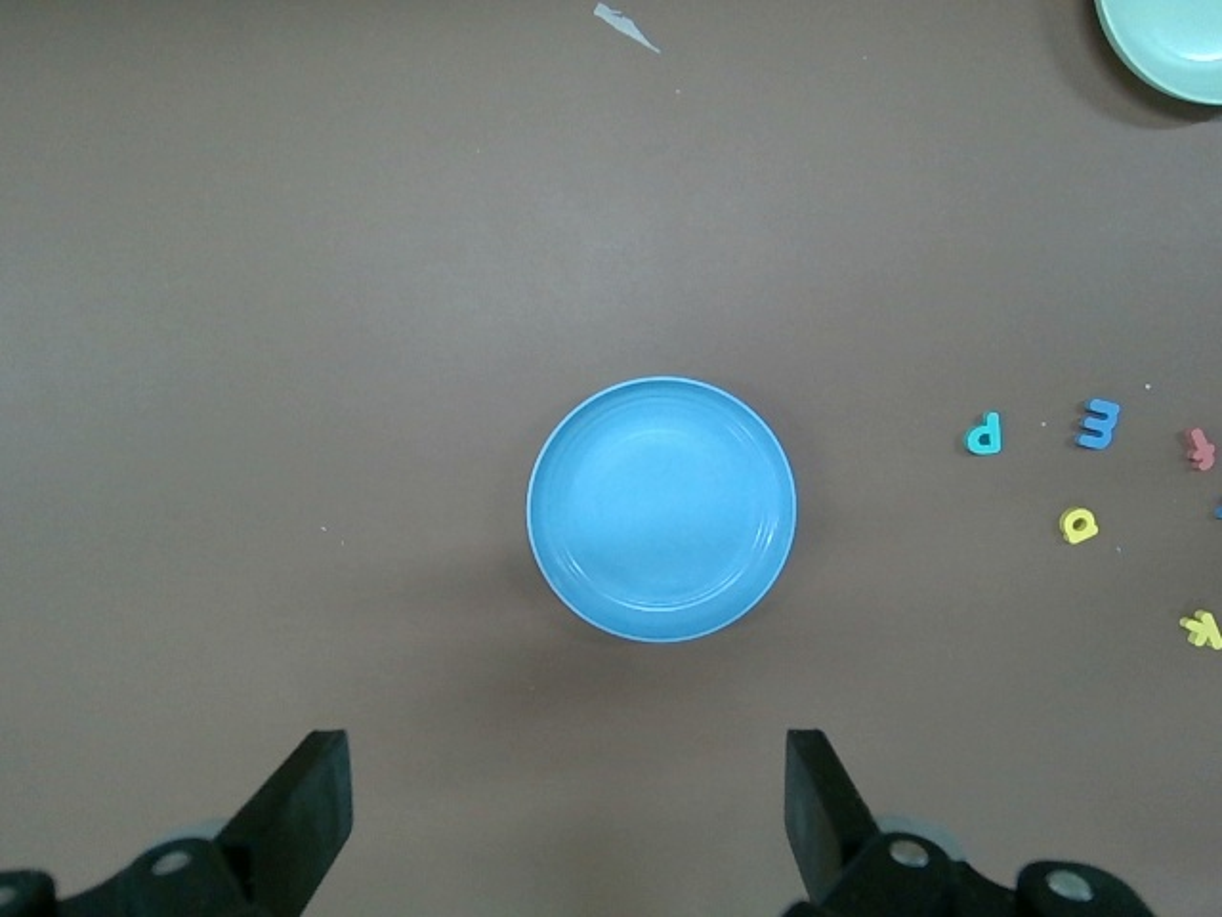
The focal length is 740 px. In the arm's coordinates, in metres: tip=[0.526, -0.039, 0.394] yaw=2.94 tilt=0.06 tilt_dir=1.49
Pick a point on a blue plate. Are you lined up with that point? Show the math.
Blue plate: at (663, 497)
Where the gripper would land: (599, 472)
Error right in the picture ≈ 0.048 m
Error up in the picture ≈ -0.020 m
Picture right, in the arm's axes = (cos(yaw), sin(yaw)) = (cos(2.94), sin(2.94)) = (-0.980, 0.200)
Picture up, in the arm's axes = (-sin(yaw), cos(yaw)) = (-0.200, -0.980)
Move = error right × picture right + error up × picture up = 0.048 × (-0.980, 0.200) + (-0.020) × (-0.200, -0.980) = (-0.043, 0.029) m
Goal = tip + move = (0.526, -0.039) + (-0.043, 0.029) = (0.483, -0.010) m
Length of the move = √((-0.043)² + 0.029²) = 0.052 m
Lined up (within 0.02 m)? 0.052 ≥ 0.02, so no
